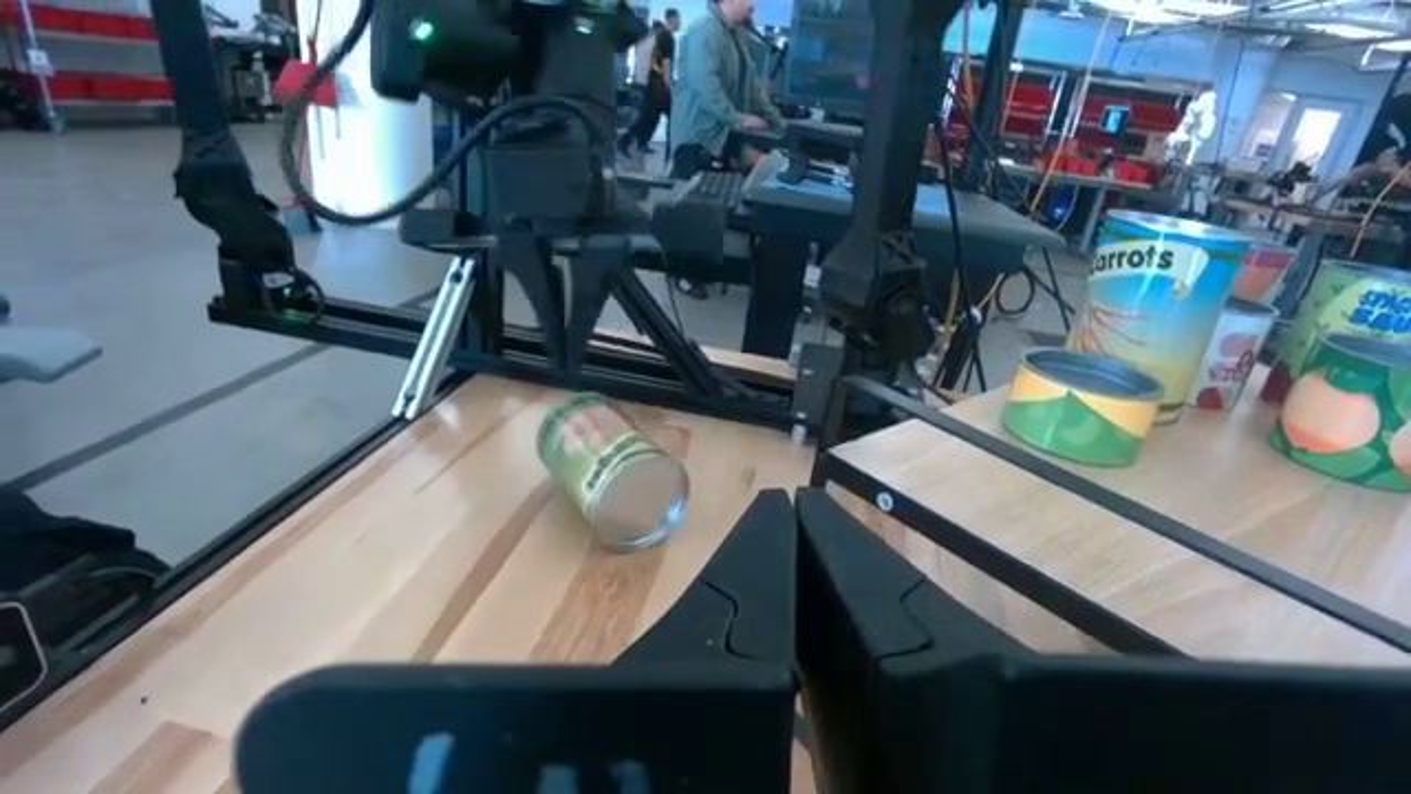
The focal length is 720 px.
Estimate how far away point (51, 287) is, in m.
2.85
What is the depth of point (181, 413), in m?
2.10
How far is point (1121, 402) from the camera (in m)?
0.31
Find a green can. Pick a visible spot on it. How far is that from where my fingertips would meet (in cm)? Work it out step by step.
Where the fingertips would meet: pixel (781, 526), depth ≈ 10.9 cm
Green can: pixel (1339, 433), depth ≈ 34.0 cm
Ahead = object depth - fingertip depth = 34.0 - 10.9 = 23.1 cm
Right of the fingertips ≈ 29.0 cm
Down from the fingertips ≈ -0.4 cm
Straight-line distance = √(ahead² + right² + down²) = √(23.1² + 29.0² + (-0.4)²) = 37.1 cm
